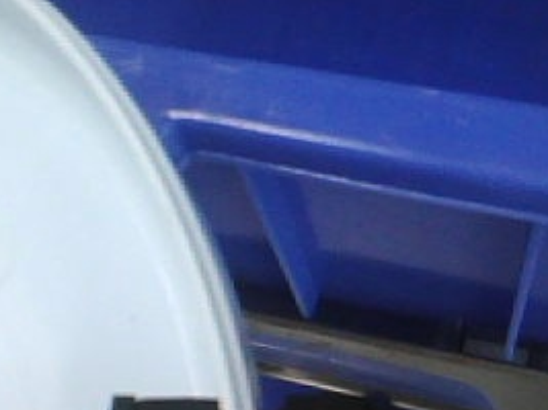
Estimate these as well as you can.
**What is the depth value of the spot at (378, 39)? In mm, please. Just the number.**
417

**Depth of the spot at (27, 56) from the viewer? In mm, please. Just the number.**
133

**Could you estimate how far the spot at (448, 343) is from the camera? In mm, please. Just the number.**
340

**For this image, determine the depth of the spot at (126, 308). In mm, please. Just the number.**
130

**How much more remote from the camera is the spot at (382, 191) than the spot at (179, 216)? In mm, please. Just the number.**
83

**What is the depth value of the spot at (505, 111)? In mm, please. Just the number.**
198

